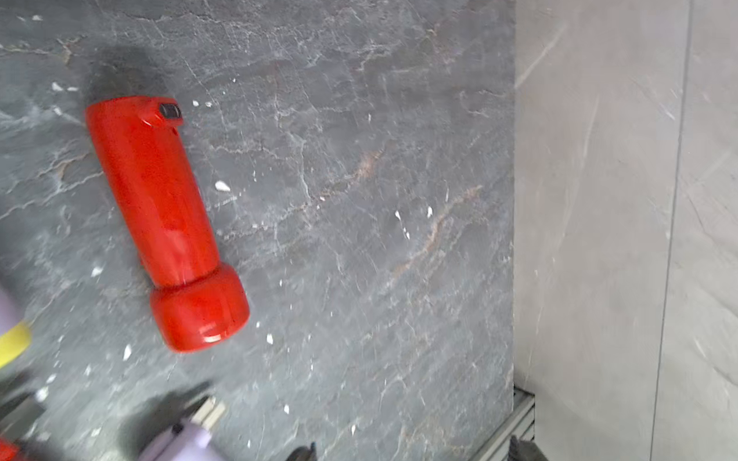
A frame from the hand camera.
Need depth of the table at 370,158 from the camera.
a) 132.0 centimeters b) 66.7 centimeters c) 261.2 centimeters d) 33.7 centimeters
d
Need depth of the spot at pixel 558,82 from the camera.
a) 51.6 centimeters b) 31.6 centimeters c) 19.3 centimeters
a
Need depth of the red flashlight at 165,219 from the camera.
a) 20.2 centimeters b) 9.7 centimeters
a
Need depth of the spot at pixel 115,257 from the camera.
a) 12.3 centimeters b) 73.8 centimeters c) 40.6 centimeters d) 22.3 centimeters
d
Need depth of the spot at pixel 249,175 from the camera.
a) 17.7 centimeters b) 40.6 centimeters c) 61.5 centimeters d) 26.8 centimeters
d
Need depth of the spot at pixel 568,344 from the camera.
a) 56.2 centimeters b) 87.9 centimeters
a
